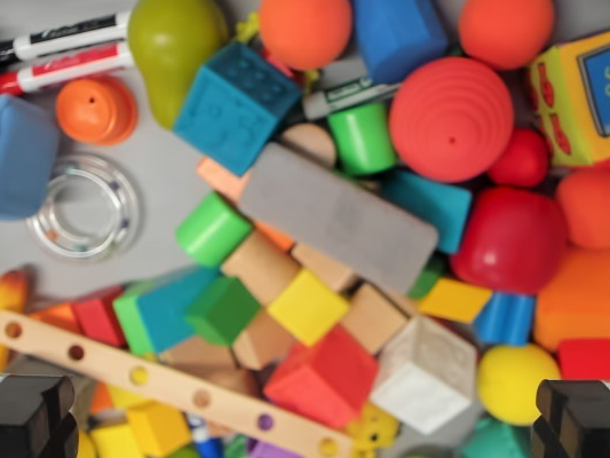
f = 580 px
The Euclidean distance from the grey bin at x=163, y=188 to the large red ridged dome at x=451, y=119 measures 22 centimeters.
In camera coordinates, the teal embossed rubber cube at x=234, y=104 has a depth of 36 centimeters.
Seen from the camera, the grey rectangular foam block at x=340, y=216 lies at a depth of 37 centimeters.
The spot at x=5, y=243 has a depth from the camera of 47 centimeters.
The olive-green plastic pear at x=174, y=36 lies at roughly 37 centimeters from the camera.
Looking at the blue rounded block at x=399, y=21 and the spot at x=229, y=402, the camera sits closer to the blue rounded block at x=399, y=21.
